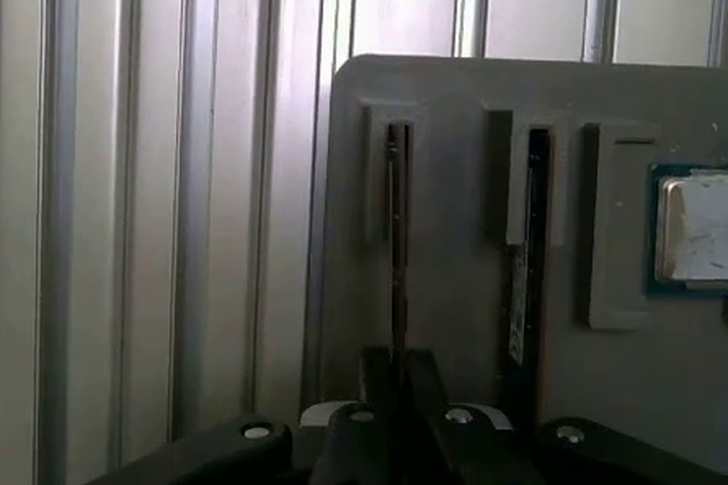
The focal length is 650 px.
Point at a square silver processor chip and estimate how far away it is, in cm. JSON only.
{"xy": [714, 211], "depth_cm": 17.4}
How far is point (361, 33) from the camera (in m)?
0.186
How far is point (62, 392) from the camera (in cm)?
19.0
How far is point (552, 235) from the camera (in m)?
0.164
